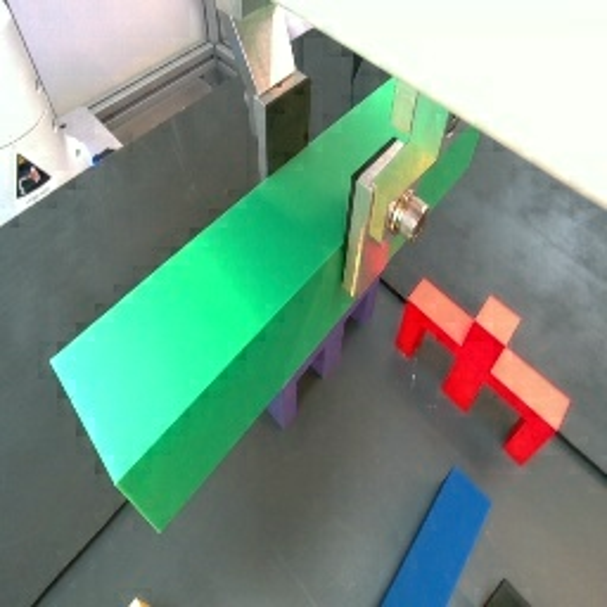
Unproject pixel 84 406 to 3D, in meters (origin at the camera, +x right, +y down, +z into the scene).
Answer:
(-0.066, 0.024, 0.115)

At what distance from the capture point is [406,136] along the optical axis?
18.6 centimetres

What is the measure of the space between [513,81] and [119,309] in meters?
0.126

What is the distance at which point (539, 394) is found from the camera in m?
0.331

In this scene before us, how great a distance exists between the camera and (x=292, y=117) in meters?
0.165

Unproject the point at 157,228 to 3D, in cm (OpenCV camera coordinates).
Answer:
(-13.4, -5.6, 35.9)

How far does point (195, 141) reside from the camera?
378mm

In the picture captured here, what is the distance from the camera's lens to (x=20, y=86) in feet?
1.212

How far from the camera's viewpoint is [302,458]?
37.3cm

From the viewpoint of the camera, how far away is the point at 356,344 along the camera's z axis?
0.435 m

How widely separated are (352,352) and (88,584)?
30.5cm

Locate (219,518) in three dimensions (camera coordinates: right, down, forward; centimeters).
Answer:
(-7.2, 14.9, 34.6)

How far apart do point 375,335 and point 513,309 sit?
0.150m

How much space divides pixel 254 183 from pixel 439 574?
1.103 feet

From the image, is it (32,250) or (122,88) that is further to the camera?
(122,88)

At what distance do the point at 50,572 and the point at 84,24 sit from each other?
2.122 ft

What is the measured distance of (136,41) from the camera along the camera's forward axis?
71.6cm

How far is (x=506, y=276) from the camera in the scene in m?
0.404

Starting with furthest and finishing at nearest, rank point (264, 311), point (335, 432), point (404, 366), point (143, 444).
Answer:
point (404, 366) > point (335, 432) > point (264, 311) > point (143, 444)

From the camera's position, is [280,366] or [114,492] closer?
[280,366]

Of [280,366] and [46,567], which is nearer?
[280,366]

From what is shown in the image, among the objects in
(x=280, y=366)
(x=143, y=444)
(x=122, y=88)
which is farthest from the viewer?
(x=122, y=88)

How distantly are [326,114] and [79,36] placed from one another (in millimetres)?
476
